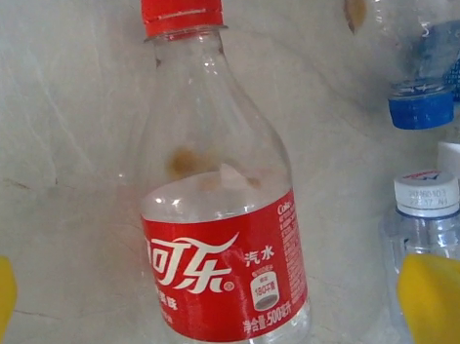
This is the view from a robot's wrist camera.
Which would survive longer if the image were gradually cropped from the left: the white cap @ (428, 193) or the red-capped bottle @ (243, 289)? Answer in JSON. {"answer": "the white cap"}
If you numbered the white cap @ (428, 193) and the red-capped bottle @ (243, 289) from right to left, which would get number 1: the white cap @ (428, 193) or the red-capped bottle @ (243, 289)? Answer in JSON. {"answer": "the white cap"}
